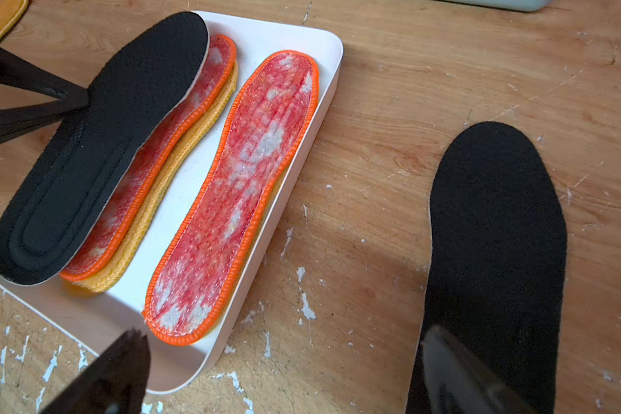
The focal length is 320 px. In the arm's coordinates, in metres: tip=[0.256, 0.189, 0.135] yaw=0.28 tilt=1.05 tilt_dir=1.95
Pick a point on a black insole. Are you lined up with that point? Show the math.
Black insole: at (145, 81)
Going straight down, the gripper lands at: (317, 368)
Error right in the image ≈ -0.131 m
Error up in the image ≈ 0.192 m
Image right, in the arm's axes = (cos(yaw), sin(yaw)) = (cos(0.28), sin(0.28)) = (0.961, 0.276)
Image up, in the arm's axes = (-sin(yaw), cos(yaw)) = (-0.276, 0.961)
Move = error right × image right + error up × image up = -0.131 × (0.961, 0.276) + 0.192 × (-0.276, 0.961) = (-0.179, 0.148) m
Target = tip + move = (0.256, 0.189) + (-0.179, 0.148) = (0.077, 0.337) m
Length of the move = √((-0.179)² + 0.148²) = 0.232 m
Lined up (within 0.02 m)? 0.232 ≥ 0.02, so no
